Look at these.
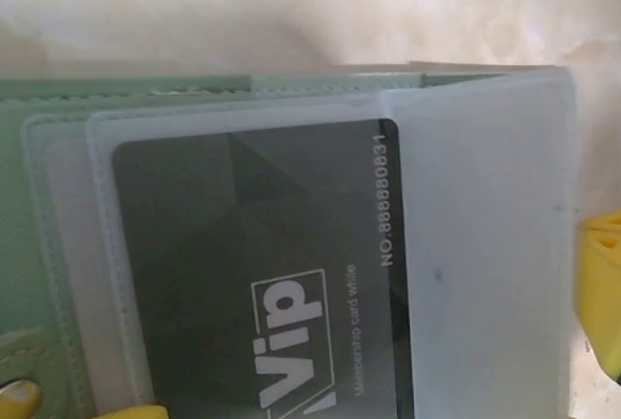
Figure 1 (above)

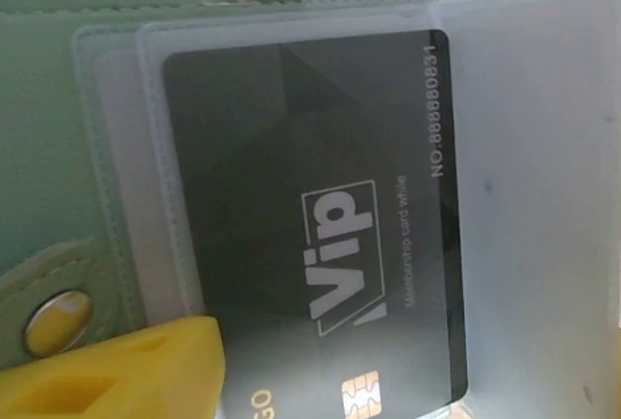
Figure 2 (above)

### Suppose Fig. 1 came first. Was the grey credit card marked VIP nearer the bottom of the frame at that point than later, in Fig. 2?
Yes.

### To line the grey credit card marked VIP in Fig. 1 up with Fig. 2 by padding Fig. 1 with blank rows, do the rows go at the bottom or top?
Bottom.

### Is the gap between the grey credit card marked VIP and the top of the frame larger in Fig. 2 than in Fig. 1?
No.

